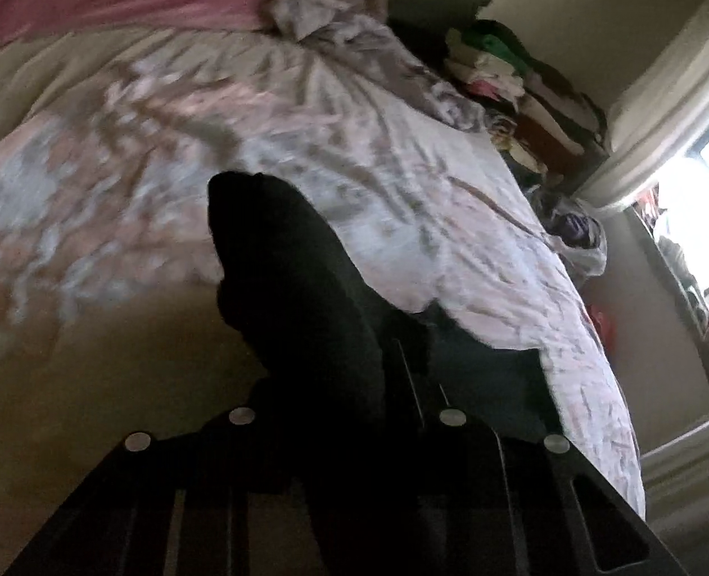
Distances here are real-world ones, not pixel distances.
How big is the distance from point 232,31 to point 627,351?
6.596ft

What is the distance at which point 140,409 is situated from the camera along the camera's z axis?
0.509 ft

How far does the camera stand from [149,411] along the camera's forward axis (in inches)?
6.19

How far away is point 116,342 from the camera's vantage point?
0.542ft

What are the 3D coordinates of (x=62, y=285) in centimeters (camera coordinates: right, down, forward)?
(-17.7, 0.1, 15.5)

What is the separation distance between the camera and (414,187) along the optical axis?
0.469 m

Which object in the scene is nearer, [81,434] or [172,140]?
[81,434]

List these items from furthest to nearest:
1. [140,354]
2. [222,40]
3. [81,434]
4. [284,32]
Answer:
[284,32] > [222,40] > [140,354] > [81,434]

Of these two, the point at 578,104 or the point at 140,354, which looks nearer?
the point at 140,354

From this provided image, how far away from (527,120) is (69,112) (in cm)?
178.7

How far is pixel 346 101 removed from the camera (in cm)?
56.6

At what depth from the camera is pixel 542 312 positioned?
49.5cm

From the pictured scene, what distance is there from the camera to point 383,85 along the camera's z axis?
0.732 meters

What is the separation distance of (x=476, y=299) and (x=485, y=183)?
1.422 ft

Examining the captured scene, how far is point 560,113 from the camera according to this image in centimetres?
142.0

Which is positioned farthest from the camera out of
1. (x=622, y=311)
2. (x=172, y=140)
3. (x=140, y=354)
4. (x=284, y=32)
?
(x=622, y=311)

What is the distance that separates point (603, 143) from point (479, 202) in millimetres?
1721

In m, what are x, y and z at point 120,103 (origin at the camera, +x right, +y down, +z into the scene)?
(-0.240, -0.186, 0.257)

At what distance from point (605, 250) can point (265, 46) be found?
1683 millimetres

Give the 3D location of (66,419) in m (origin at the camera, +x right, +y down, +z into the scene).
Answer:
(-0.152, 0.073, 0.127)

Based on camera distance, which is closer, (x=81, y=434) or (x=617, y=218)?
(x=81, y=434)

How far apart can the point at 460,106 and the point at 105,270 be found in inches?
37.55

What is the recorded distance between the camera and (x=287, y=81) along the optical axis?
1.647 ft
